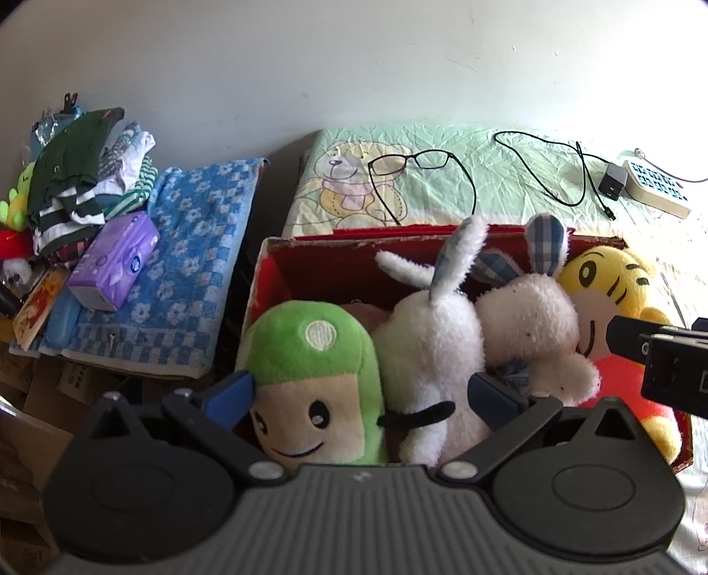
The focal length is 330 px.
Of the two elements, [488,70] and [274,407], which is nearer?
[274,407]

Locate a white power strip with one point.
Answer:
(657, 193)

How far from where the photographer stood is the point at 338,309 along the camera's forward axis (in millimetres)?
163

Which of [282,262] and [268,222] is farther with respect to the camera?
[268,222]

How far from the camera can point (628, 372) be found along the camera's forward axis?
0.152 metres

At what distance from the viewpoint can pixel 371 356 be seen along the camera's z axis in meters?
0.157

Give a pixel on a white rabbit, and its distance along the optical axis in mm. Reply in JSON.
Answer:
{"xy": [432, 336], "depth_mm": 159}

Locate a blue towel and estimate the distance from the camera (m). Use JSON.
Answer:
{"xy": [177, 266], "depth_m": 0.413}

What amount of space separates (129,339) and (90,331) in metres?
0.101

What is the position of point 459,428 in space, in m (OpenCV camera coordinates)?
(0.052, 0.074, 0.167)

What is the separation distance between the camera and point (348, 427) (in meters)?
0.142

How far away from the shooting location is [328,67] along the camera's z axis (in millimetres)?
472

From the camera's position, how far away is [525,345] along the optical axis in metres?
0.168

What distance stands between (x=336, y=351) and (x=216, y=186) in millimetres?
489

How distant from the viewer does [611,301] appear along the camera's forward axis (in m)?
0.169

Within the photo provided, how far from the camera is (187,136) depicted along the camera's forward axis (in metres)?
0.577

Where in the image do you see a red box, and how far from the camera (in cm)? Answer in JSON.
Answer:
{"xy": [319, 261], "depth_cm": 23.9}

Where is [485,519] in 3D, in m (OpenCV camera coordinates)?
(0.020, 0.038, 0.044)

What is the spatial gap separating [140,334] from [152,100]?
0.497 metres

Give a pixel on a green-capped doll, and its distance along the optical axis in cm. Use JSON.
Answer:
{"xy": [310, 363], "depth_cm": 14.1}

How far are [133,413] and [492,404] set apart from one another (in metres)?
0.116

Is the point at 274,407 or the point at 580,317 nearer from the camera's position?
the point at 274,407
